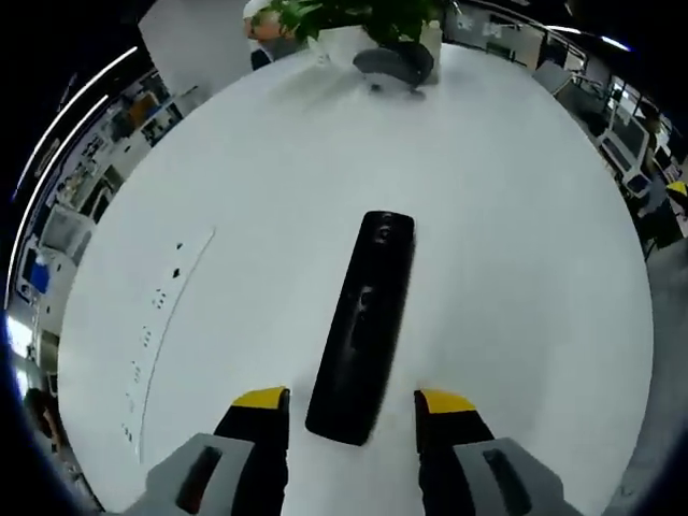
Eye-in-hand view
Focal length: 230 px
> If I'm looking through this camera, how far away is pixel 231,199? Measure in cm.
21.2
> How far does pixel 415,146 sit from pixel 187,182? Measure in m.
0.314
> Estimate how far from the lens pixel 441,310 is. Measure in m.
0.147
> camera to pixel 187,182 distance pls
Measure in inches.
9.7
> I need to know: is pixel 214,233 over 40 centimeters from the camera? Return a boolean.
False
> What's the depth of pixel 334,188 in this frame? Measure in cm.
19.8
